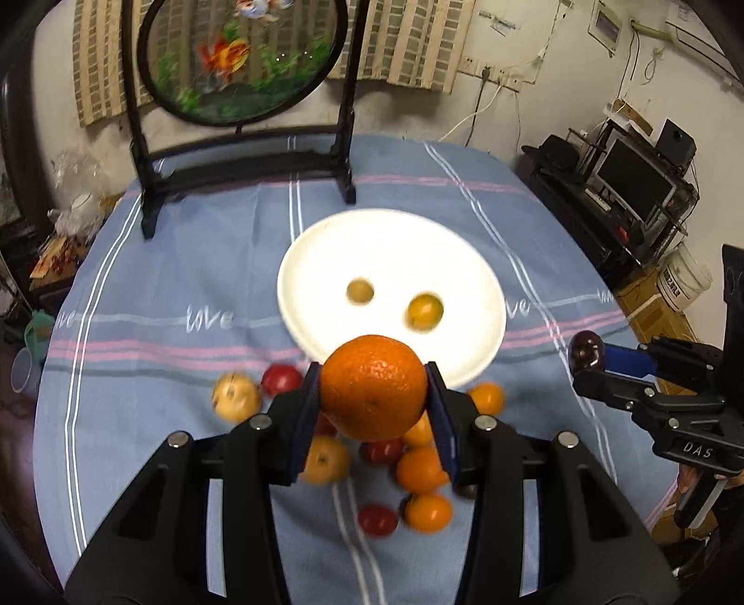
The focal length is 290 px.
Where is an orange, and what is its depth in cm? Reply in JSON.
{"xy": [373, 379], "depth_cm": 9.6}
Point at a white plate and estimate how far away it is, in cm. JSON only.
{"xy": [407, 255], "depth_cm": 36.9}
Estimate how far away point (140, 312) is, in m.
0.257
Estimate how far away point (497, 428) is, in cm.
6.9
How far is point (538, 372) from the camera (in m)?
0.292
